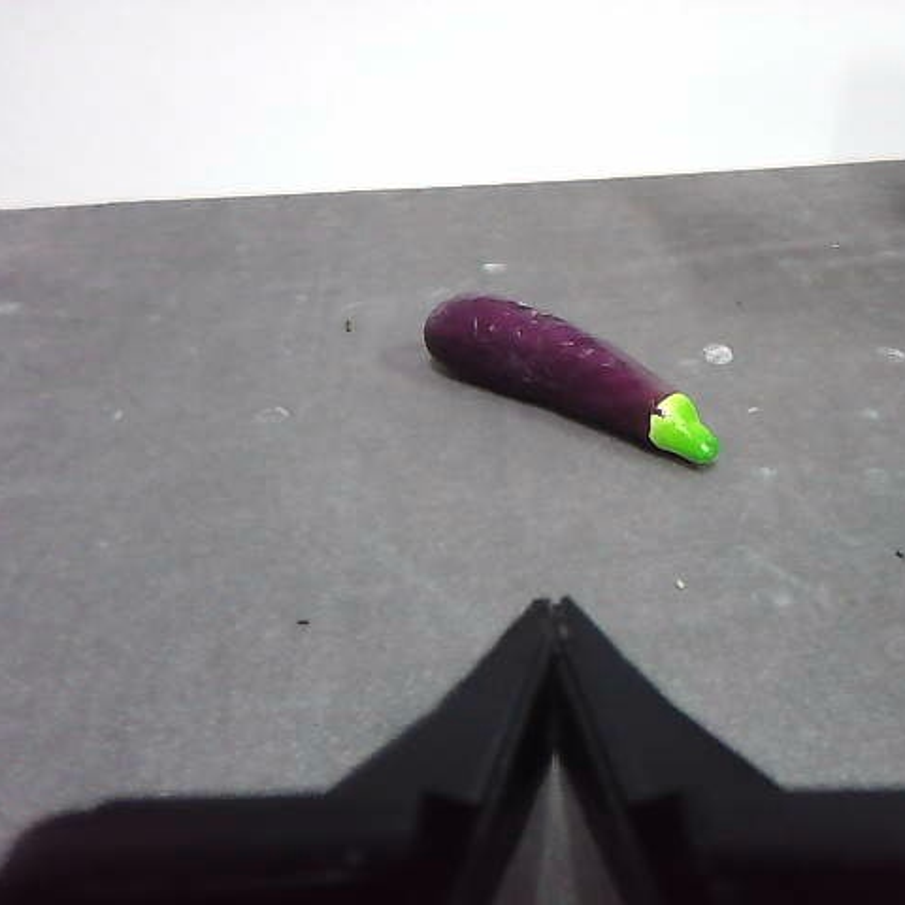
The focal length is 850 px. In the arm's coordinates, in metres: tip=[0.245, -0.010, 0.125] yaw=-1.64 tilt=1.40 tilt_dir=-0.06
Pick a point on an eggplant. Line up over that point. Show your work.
Eggplant: pixel (506, 347)
Where the gripper would land: below the picture
Error right in the picture ≈ -0.024 m
Error up in the picture ≈ 0.280 m
Picture right, in the arm's axes = (cos(yaw), sin(yaw)) = (cos(-1.64), sin(-1.64)) = (-0.069, -0.998)
Picture up, in the arm's axes = (-sin(yaw), cos(yaw)) = (0.998, -0.069)
Move = error right × picture right + error up × picture up = -0.024 × (-0.069, -0.998) + 0.280 × (0.998, -0.069) = (0.281, 0.005) m
Target = tip + move = (0.245, -0.010) + (0.281, 0.005) = (0.526, -0.005) m
Distance to move = √(0.281² + 0.005²) = 0.281 m
Lined up before moving (within 0.02 m)? 0.281 ≥ 0.02, so no
